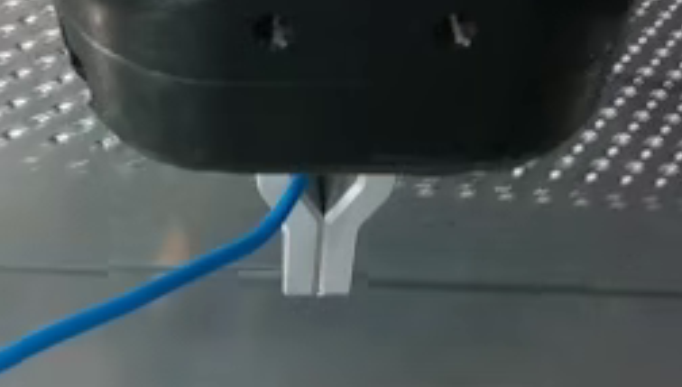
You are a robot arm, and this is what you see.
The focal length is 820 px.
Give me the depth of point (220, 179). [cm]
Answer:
36.0 centimeters
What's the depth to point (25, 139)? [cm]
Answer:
34.6 centimeters
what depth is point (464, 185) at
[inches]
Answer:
15.8 inches
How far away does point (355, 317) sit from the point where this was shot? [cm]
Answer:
33.0 centimeters
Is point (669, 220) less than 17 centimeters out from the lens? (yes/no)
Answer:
No
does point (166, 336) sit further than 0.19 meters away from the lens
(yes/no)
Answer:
Yes
